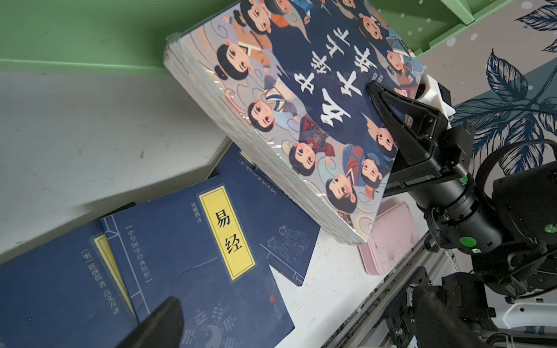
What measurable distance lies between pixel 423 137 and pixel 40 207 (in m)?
0.330

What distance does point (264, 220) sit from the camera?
0.357 m

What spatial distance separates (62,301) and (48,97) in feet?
0.547

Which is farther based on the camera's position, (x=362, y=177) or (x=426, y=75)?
(x=426, y=75)

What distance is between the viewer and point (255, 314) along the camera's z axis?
29.6 cm

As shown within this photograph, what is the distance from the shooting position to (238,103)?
0.161 m

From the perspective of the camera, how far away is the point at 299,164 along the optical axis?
0.177 m

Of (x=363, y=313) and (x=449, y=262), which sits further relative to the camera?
(x=449, y=262)

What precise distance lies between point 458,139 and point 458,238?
10.5 cm

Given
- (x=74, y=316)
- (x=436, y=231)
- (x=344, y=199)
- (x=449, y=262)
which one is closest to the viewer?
(x=344, y=199)

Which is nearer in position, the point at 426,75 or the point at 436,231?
the point at 436,231

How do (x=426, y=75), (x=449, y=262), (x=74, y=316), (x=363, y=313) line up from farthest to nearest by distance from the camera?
(x=449, y=262) → (x=363, y=313) → (x=426, y=75) → (x=74, y=316)

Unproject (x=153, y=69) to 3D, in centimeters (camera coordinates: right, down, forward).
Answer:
(-8.7, -6.9, 18.9)

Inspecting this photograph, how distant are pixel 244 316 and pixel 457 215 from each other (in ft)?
0.779

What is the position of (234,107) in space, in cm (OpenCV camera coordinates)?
(-2.6, -3.8, 16.0)

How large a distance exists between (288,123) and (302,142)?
0.016m

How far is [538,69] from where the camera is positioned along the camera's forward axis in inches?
20.90

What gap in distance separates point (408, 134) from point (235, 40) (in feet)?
0.530

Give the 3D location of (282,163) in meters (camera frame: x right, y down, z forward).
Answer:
(0.003, -0.007, 0.173)

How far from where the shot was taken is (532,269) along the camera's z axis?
250 millimetres

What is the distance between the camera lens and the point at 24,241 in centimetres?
22.6

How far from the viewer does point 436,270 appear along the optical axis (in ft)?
2.108

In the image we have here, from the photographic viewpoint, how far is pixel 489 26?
579mm
